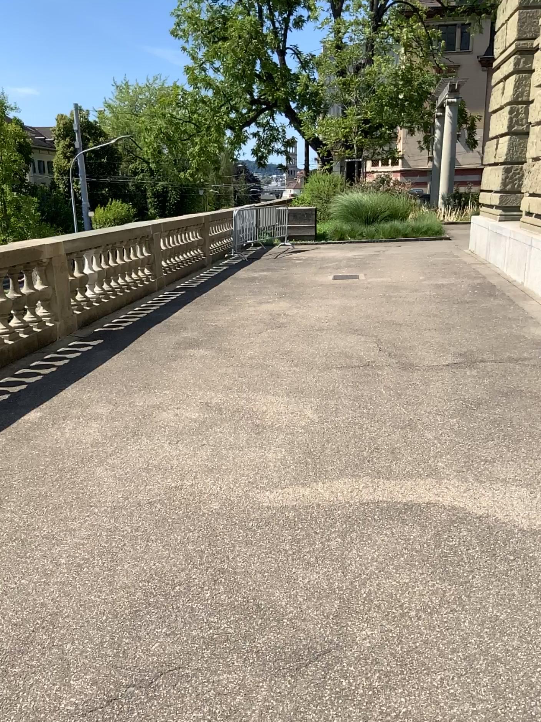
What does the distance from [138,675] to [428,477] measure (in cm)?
186

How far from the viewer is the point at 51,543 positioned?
2844 mm

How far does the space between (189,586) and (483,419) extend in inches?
91.8

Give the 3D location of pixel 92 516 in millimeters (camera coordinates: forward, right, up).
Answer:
(3044, -884, -775)

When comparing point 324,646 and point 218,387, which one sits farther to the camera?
point 218,387

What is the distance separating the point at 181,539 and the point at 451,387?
2.54m

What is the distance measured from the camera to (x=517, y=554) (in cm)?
256

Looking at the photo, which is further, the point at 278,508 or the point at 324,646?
the point at 278,508

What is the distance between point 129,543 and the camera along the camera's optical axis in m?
2.79

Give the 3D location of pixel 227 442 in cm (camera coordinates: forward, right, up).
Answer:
(390, -27, -52)

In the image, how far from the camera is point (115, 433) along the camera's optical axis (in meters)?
4.15

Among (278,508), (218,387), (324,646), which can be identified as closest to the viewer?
(324,646)

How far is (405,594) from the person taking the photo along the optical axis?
7.68ft

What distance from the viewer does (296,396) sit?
4.60m

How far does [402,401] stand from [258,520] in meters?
1.77

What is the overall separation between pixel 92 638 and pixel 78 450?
1832 millimetres

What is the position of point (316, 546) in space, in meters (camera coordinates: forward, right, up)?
(2.70, 0.20, -0.81)

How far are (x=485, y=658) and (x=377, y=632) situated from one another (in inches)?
14.3

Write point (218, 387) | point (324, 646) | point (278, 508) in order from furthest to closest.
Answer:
point (218, 387) → point (278, 508) → point (324, 646)

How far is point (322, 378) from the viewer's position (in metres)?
4.91

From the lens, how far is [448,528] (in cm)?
277

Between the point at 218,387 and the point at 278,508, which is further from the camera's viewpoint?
the point at 218,387

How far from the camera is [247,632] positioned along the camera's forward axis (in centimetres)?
220
